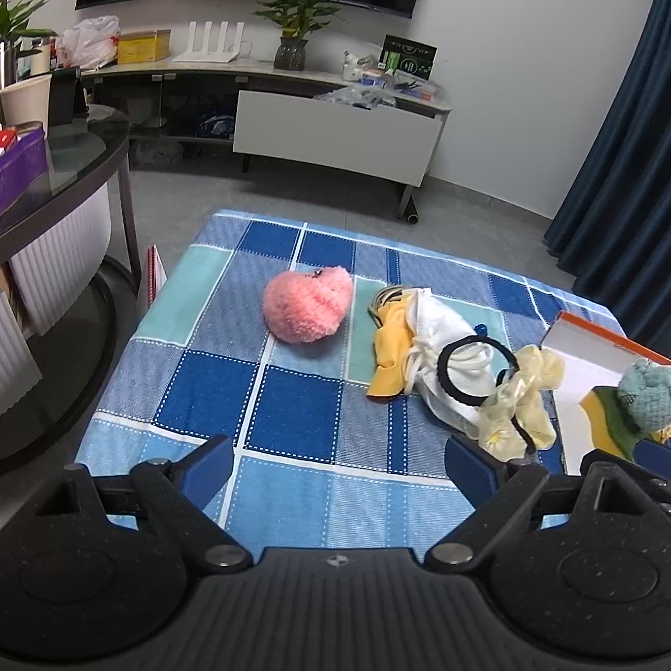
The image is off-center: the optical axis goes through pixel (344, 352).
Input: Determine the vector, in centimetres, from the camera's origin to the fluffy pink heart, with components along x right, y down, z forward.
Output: (-2.3, -3.4, 26.6)
